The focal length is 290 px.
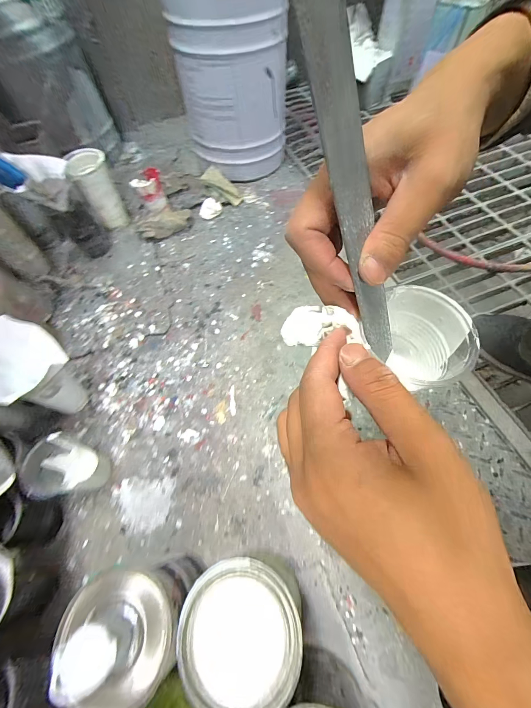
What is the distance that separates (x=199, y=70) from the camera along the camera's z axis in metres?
0.61

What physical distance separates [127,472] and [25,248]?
519 millimetres

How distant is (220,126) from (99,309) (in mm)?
514

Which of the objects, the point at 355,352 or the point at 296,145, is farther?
the point at 296,145

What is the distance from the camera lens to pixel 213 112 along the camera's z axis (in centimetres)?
67.0

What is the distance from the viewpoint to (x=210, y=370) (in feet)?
1.74

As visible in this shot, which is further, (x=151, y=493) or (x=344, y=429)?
(x=151, y=493)

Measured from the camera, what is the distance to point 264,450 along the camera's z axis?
455 mm

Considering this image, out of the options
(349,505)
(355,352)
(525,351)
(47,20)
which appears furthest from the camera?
(47,20)

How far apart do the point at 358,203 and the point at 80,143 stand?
947 millimetres

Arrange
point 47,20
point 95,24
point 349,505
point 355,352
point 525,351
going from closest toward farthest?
point 349,505 → point 355,352 → point 525,351 → point 47,20 → point 95,24

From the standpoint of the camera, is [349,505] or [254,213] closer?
[349,505]

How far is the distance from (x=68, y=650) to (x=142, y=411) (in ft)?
1.04

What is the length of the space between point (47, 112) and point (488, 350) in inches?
44.13

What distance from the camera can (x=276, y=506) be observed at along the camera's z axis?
417mm

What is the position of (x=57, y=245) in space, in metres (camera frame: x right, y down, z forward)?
(-0.511, -0.266, 0.716)

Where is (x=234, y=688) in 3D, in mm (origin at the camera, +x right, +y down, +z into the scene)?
(-25, 274, 239)

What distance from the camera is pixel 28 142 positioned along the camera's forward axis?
599 millimetres

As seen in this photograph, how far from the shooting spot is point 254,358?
0.54 m

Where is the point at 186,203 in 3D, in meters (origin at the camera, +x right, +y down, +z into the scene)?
(-0.208, -0.396, 0.766)

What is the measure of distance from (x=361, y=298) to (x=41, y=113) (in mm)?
997

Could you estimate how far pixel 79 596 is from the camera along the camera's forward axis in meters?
0.25

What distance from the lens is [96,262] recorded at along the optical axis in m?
0.68
